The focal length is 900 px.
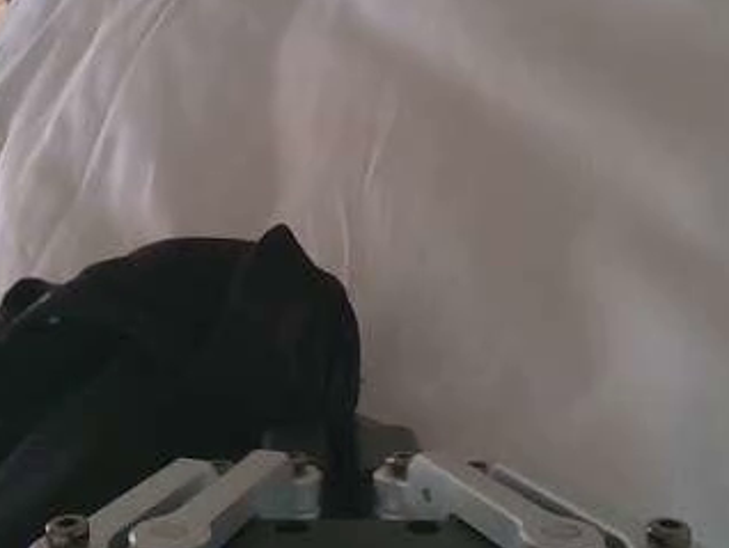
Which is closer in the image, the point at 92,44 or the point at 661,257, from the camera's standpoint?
the point at 661,257

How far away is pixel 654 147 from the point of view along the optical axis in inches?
9.21

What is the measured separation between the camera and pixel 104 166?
1.356ft

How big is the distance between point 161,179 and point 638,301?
8.90 inches

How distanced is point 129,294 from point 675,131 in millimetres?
155

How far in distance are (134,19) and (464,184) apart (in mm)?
313

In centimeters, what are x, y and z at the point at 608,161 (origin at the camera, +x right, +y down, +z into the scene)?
(6.3, -3.0, 23.9)

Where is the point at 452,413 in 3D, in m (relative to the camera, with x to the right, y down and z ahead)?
(0.021, 0.034, 0.223)

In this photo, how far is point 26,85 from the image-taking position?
1.883 feet

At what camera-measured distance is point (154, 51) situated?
1.493ft

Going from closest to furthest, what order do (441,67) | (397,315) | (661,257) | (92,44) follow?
(661,257), (397,315), (441,67), (92,44)

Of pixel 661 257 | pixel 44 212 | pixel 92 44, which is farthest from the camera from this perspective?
pixel 92 44

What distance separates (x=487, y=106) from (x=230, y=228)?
0.348ft

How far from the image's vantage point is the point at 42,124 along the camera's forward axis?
503mm

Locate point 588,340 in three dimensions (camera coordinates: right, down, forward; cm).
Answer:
(5.1, 1.5, 21.2)

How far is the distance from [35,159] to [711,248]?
37.3cm

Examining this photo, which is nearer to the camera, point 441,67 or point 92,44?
point 441,67

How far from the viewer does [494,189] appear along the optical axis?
25.8 cm

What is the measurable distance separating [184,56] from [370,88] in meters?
0.146

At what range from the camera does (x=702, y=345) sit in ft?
0.646

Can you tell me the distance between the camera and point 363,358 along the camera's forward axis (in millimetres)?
252

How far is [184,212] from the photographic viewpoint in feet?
1.152

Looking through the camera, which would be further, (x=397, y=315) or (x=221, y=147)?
(x=221, y=147)
